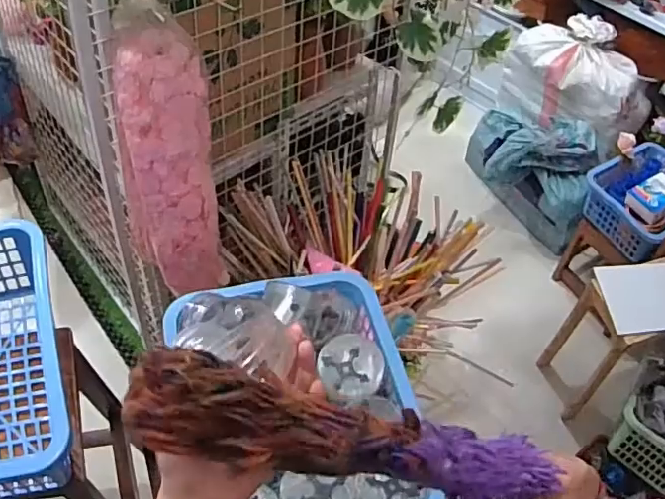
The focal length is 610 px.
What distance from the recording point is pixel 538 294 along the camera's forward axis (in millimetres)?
1981

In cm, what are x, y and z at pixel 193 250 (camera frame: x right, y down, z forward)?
(-24.9, 0.5, 107.3)

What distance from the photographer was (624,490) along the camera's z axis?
1.419 m

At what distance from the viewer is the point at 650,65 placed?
1.987 metres

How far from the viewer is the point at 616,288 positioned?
1.440 metres

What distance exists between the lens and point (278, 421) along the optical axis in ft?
1.140

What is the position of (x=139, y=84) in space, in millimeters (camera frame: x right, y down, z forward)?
(-286, -242, 844)

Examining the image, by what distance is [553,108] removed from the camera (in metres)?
2.107

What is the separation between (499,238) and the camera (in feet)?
7.031

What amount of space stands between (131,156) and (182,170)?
0.294 ft

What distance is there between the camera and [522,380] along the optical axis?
1.776 m

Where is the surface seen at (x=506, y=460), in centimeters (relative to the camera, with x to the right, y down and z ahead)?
(13.5, 16.2, 43.0)

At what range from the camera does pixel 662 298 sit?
4.589 feet
